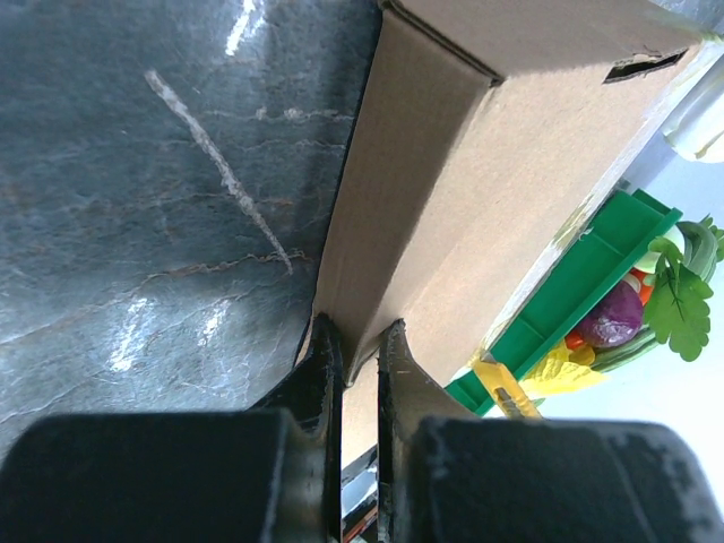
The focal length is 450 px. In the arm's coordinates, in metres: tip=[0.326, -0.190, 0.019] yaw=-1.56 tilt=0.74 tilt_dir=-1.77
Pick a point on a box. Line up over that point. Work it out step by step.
Box: at (506, 112)
Going straight down, the gripper lands at: (332, 300)
Error right in the picture ≈ 0.021 m
Error up in the picture ≈ 0.086 m
Picture right, in the arm's axes = (cos(yaw), sin(yaw)) = (cos(-1.56), sin(-1.56)) = (0.011, -1.000)
Picture up, in the arm's axes = (-sin(yaw), cos(yaw)) = (1.000, 0.011)
Move = error right * picture right + error up * picture up = 0.021 * (0.011, -1.000) + 0.086 * (1.000, 0.011) = (0.086, -0.020) m
Target = tip + move = (0.326, -0.190) + (0.086, -0.020) = (0.412, -0.210) m
Length of the move = sqrt(0.086^2 + (-0.020)^2) = 0.088 m
Lined up before moving (within 0.02 m)? 0.088 >= 0.02, so no
